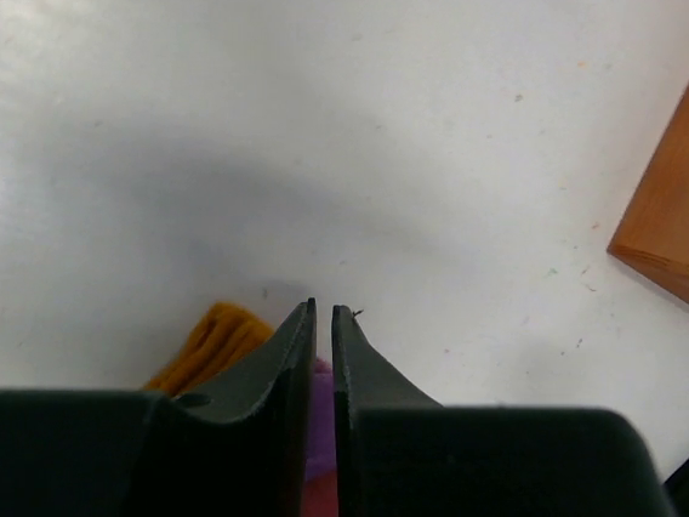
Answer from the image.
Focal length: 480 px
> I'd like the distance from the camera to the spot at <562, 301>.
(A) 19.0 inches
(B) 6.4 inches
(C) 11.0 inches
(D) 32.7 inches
C
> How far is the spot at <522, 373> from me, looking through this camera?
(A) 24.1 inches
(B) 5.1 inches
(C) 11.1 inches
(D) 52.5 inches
C
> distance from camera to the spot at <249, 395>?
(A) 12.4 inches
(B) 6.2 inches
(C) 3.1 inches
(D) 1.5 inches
C
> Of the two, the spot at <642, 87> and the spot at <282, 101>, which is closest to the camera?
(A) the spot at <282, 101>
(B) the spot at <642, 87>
A
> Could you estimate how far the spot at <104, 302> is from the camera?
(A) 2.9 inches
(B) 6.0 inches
B
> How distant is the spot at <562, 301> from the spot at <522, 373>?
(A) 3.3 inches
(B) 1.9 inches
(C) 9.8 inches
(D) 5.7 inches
B
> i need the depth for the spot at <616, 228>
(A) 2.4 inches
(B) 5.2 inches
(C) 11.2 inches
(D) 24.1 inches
C
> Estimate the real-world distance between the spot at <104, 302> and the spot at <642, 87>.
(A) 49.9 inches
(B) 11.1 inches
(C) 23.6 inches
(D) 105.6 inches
B
